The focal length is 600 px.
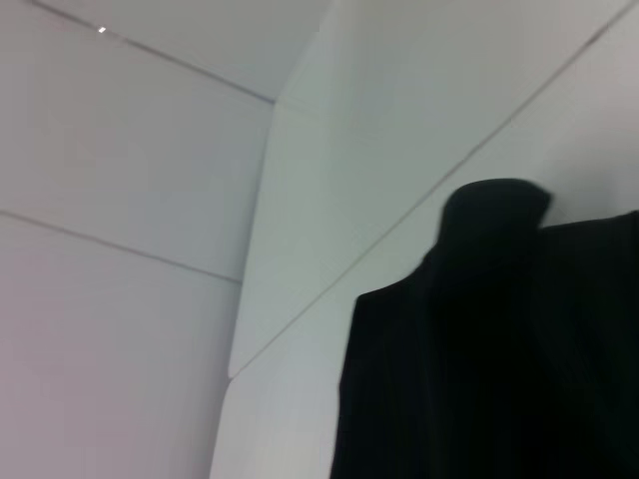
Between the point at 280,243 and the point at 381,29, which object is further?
the point at 280,243

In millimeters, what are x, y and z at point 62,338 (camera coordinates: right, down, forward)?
(-380, 141, 882)

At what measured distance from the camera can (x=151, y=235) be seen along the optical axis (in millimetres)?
1001

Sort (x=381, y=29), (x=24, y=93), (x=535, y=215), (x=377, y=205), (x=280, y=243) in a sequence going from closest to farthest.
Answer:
(x=535, y=215), (x=377, y=205), (x=381, y=29), (x=280, y=243), (x=24, y=93)

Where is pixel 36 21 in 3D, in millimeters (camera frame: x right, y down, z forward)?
(-502, -382, 1060)

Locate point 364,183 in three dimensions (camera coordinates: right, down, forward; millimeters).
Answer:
(42, -62, 638)

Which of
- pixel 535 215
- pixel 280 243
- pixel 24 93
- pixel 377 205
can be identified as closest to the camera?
pixel 535 215

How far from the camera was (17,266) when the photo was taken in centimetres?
89.3

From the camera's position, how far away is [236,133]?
115.4cm

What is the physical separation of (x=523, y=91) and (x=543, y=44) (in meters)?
0.03

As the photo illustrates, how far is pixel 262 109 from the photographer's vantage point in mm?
1204

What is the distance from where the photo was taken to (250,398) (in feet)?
2.55

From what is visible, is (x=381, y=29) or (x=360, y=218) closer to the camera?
(x=360, y=218)

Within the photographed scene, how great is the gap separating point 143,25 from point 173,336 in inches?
21.85

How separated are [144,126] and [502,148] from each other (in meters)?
0.80

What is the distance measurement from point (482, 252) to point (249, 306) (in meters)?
0.67

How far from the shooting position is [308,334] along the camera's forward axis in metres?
0.66

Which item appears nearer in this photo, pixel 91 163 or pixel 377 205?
pixel 377 205

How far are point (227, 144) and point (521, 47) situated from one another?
30.36 inches

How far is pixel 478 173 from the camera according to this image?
1.435 ft

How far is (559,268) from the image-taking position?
10.85 inches

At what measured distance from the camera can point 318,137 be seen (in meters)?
0.86

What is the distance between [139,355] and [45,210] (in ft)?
0.88
